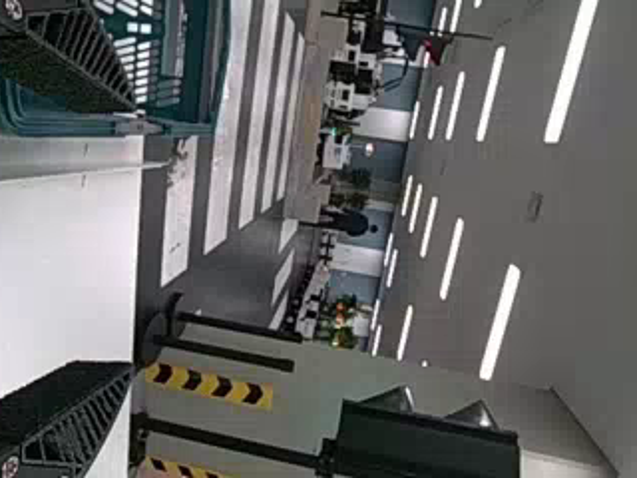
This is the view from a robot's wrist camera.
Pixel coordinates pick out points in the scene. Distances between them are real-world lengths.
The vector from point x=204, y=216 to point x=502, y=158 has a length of 3.7 m.
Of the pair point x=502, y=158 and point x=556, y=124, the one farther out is point x=502, y=158.
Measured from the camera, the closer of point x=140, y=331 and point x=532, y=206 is point x=140, y=331.
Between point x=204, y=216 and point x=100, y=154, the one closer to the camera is point x=100, y=154.
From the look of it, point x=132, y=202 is 0.6 m from the camera.
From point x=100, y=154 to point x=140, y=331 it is 2.2 m.
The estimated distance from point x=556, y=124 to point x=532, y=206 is 0.7 m.
